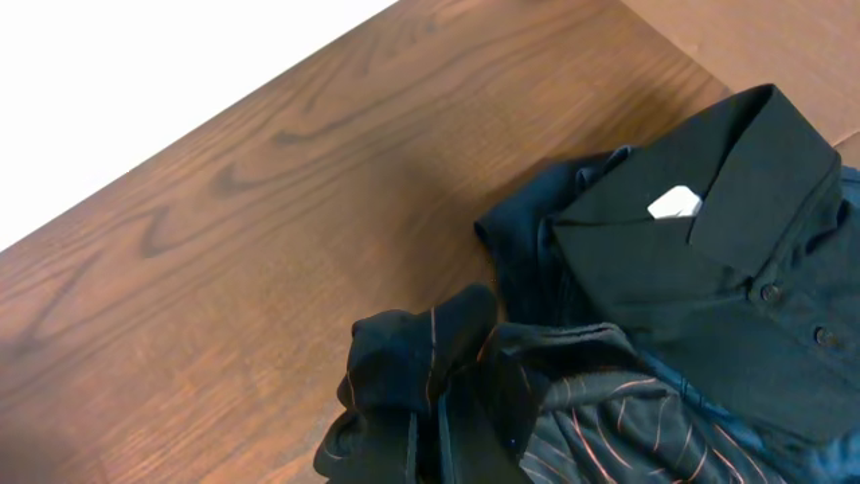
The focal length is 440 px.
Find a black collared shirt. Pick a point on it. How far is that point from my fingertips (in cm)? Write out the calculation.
Where the fingertips would meet: at (425, 400), depth ≈ 9.5 cm
Black collared shirt: at (727, 283), depth ≈ 29.7 cm
Ahead = object depth − fingertip depth = 29.7 − 9.5 = 20.2 cm
Right of the fingertips ≈ 20.7 cm
Down from the fingertips ≈ -0.5 cm
Total distance = √(ahead² + right² + down²) = √(20.2² + 20.7² + (-0.5)²) = 28.9 cm
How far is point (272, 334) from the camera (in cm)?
39.0
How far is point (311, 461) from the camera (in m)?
0.355
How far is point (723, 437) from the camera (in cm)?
29.3
